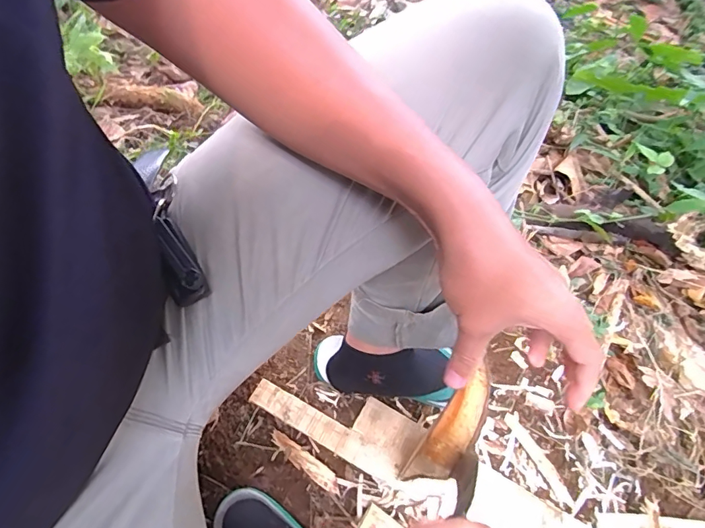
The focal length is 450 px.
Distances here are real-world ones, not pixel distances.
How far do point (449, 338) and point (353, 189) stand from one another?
0.263 m

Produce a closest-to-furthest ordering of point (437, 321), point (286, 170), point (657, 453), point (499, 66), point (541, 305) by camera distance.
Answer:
1. point (541, 305)
2. point (499, 66)
3. point (286, 170)
4. point (437, 321)
5. point (657, 453)

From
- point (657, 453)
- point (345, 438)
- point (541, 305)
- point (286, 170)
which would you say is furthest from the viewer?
point (657, 453)

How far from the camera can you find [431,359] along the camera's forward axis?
64.4 centimetres

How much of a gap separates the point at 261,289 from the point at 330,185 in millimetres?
103

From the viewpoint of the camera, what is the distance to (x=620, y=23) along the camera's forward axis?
4.732 ft

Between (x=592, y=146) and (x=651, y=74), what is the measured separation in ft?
1.397

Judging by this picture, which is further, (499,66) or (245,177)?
(245,177)

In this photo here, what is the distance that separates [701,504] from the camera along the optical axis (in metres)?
0.665

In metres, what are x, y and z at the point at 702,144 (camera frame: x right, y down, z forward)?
(0.795, -0.273, 1.033)

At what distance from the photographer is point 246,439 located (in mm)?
627

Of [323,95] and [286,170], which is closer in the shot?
[323,95]

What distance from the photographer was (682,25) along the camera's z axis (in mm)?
1489

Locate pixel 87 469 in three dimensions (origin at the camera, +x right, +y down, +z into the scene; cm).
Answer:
(-18.2, 14.2, 31.3)

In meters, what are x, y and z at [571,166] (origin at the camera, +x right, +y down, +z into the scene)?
(0.490, -0.218, 1.017)

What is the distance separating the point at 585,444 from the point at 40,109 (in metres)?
0.760

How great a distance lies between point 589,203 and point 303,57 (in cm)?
88.1

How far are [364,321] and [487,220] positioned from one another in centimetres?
29.7

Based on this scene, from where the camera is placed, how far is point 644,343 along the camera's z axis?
2.576 ft

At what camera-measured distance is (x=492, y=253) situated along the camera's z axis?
0.272 meters

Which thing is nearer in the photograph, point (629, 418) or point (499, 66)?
point (499, 66)

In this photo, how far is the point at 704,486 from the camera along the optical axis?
2.210ft

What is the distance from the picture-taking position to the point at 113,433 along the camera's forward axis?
32.2 cm
